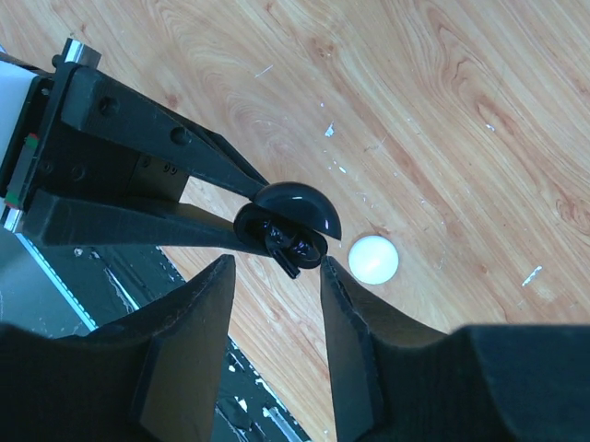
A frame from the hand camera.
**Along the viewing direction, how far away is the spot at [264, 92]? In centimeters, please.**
about 38 centimeters

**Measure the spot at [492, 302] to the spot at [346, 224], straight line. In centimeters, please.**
about 17 centimeters

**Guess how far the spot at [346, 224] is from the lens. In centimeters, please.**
about 38 centimeters

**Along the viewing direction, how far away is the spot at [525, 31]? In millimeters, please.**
about 346 millimeters

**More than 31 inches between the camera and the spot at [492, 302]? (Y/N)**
N

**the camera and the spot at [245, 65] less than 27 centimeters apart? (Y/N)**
N

